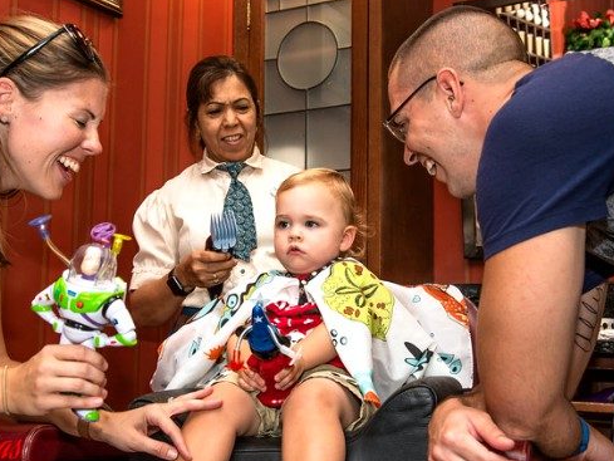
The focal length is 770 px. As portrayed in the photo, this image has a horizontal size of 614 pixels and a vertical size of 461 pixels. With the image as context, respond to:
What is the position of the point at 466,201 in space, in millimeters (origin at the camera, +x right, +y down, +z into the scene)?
(767, -139, 3728)

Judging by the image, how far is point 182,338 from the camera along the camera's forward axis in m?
2.24

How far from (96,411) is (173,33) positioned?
2.60 meters

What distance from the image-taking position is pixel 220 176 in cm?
298

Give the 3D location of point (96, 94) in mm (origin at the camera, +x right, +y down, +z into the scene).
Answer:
(-512, -329, 1844)

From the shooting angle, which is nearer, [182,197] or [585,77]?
[585,77]

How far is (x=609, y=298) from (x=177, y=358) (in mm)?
1922

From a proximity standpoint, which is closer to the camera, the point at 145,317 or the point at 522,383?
the point at 522,383

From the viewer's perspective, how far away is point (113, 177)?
3271mm

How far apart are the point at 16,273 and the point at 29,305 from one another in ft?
0.43

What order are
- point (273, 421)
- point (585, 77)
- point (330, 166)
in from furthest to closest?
1. point (330, 166)
2. point (273, 421)
3. point (585, 77)

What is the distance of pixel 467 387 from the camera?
2069 mm

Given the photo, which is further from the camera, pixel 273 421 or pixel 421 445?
pixel 273 421

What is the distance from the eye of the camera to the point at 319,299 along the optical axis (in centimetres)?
206

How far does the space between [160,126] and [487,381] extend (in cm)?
245

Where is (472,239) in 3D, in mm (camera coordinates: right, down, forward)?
(792, 42, 3703)

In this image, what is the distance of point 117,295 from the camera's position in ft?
4.29

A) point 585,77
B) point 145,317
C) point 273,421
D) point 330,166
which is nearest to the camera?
point 585,77

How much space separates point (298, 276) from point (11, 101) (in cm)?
92

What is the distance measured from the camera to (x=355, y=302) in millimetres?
2058

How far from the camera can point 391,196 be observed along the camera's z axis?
351 cm

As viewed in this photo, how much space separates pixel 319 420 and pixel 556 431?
49 cm

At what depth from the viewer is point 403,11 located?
145 inches
